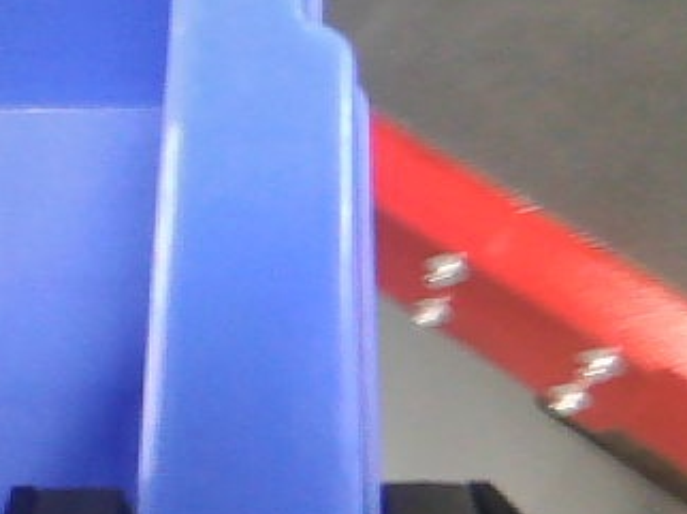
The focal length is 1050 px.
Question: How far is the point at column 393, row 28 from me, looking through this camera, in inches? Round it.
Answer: 23 in, roughly.

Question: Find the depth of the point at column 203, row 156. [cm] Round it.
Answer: It's roughly 11 cm from the lens.

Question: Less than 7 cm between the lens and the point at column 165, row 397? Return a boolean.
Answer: False

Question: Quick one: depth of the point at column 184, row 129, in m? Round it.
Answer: Roughly 0.12 m from the viewpoint.

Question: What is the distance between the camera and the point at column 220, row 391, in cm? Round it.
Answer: It's roughly 10 cm from the lens.

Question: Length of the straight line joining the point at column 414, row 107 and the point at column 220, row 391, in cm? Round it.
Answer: They're about 46 cm apart.

